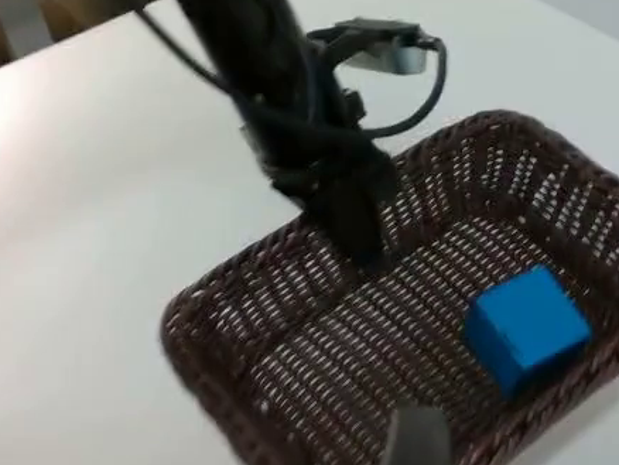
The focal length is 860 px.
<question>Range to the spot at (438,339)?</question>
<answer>About 60.7 cm.</answer>
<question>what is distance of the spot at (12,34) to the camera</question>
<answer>About 120.8 cm.</answer>
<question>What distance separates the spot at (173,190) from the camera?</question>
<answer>About 76.0 cm.</answer>
